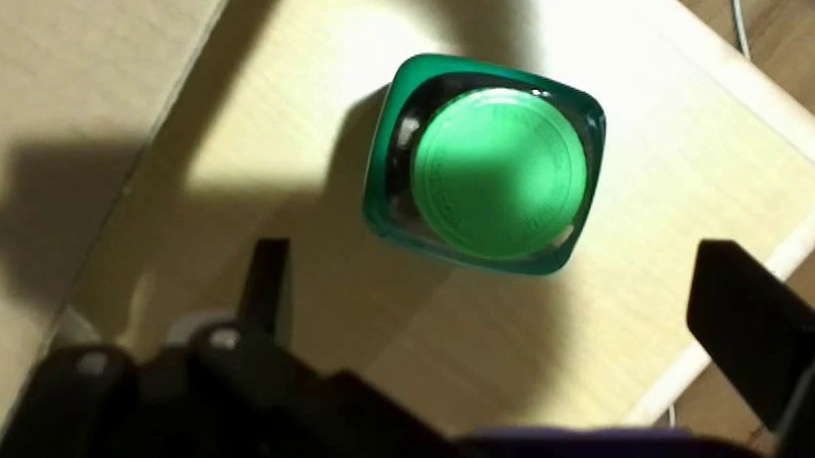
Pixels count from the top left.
Input: From this photo, how wide is the bright green lid? (Unit: inches) Return JSON.
Output: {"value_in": 2.3}
Input: what depth is the bright green lid at
(Unit: inches) Return JSON.
Output: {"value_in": 9.5}
